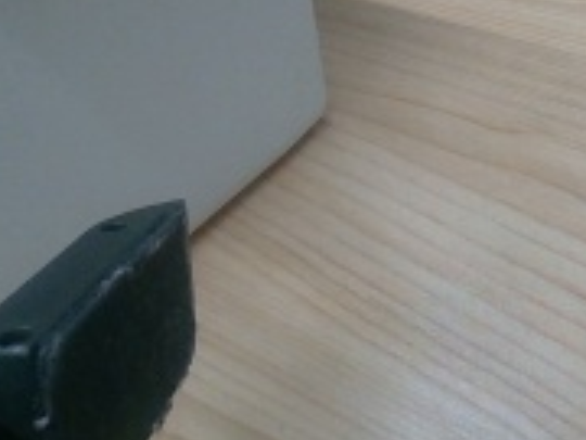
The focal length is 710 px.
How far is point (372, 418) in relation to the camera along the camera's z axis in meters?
0.146

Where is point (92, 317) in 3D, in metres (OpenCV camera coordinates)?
(-0.020, 0.010, 0.074)

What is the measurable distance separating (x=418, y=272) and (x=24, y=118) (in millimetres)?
92

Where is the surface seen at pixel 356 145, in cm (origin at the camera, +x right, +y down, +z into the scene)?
(2.0, -2.3, 21.3)

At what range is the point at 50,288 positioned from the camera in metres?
0.078

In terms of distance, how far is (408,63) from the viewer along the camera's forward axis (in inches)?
9.48

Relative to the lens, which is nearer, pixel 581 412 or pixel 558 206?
pixel 581 412

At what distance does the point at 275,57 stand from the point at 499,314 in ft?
0.295

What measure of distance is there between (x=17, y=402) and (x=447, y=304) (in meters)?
0.113

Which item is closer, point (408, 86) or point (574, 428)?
point (574, 428)

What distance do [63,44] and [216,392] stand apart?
78mm

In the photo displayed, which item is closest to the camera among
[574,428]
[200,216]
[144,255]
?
[144,255]

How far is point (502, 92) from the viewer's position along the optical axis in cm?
21.8

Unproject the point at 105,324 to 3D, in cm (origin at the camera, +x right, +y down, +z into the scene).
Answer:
(-1.9, 1.1, 7.7)

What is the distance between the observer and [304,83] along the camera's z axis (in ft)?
0.674

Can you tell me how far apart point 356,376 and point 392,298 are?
0.023 meters

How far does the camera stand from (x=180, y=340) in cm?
9.7

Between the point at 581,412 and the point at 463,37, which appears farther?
the point at 463,37

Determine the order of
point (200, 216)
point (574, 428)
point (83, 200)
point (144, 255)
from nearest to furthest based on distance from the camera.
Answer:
1. point (144, 255)
2. point (574, 428)
3. point (83, 200)
4. point (200, 216)

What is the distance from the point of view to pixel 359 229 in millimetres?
187

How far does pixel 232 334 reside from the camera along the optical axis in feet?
0.560

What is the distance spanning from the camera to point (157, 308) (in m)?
0.090
